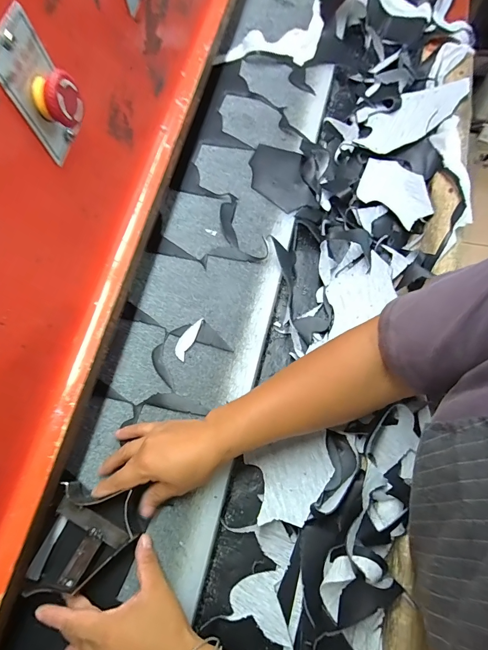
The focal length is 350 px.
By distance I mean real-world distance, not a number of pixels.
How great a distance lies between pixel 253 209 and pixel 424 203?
0.249 meters

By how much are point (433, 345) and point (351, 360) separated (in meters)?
0.083

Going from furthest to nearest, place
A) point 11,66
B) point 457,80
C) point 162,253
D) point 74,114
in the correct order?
point 457,80 → point 162,253 → point 74,114 → point 11,66

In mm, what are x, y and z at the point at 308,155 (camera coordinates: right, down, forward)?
(98, -252, 563)

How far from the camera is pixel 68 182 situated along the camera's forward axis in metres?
0.358

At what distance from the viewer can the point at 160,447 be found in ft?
1.167

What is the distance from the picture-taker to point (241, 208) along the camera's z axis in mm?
555

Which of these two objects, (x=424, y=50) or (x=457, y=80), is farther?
(x=424, y=50)

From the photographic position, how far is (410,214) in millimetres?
527

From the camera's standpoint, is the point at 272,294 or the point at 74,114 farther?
the point at 272,294

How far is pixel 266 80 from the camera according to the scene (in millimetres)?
657

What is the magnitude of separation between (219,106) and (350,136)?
0.230m

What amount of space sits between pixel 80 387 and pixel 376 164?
1.762 ft

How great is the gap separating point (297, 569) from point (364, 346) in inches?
10.22

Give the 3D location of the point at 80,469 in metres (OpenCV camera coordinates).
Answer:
(-0.202, 0.181, 0.409)

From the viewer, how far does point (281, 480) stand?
1.310 ft

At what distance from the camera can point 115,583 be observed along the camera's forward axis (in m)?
0.350

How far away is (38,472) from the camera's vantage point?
348mm

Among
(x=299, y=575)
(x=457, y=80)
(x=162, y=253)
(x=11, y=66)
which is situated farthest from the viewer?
(x=457, y=80)

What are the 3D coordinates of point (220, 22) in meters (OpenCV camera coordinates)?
(-0.038, -0.487, 0.627)

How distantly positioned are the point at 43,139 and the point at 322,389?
13.41 inches

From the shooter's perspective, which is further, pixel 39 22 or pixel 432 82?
pixel 432 82

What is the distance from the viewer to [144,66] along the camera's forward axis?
0.456 m
